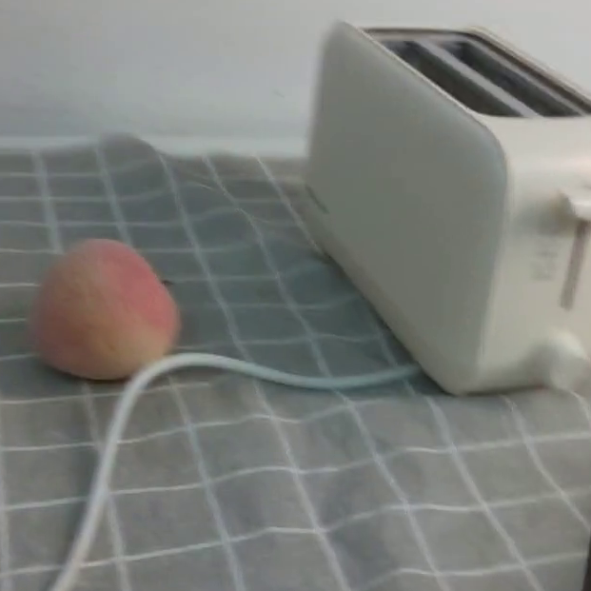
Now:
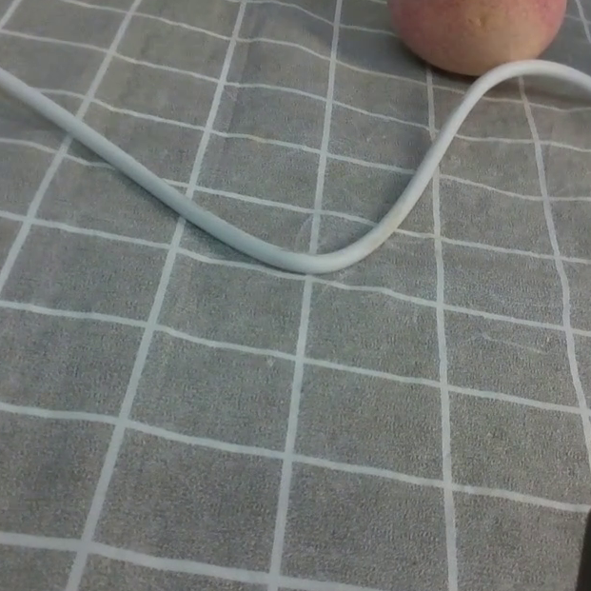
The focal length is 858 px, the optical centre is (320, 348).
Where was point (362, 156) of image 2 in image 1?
[36, 497]
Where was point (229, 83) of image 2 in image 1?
out of view
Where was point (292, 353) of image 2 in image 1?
out of view
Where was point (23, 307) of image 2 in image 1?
out of view
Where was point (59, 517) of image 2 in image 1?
out of view
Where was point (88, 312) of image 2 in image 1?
out of view
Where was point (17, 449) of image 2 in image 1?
out of view
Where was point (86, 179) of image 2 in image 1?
out of view
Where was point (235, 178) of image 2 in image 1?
out of view
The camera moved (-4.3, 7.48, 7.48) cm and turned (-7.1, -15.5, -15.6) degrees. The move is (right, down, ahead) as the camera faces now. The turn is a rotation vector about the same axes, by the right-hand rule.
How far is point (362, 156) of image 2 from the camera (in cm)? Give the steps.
Same point in image 1: (36, 497)
Lens distortion: small
Without the rotation = (36, 497) rotated by (7.1, 15.5, 15.6) degrees = (263, 339)
Parallax in y = 339 - 156 = 183 px
Pixels from centre = 339 - 348 = -9 px
Depth = (focal length × move down - pixels from centre × move ahead) / parallax = (858 × 7.48 - (-9) × 7.48) / 183 = (6417.84 - (-67.32)) / 183 = 6485.16 / 183 = 35.4 cm
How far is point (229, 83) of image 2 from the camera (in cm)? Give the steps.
Same point in image 1: out of view, so can't triangulate
Estimated depth ≈ 36.6 cm
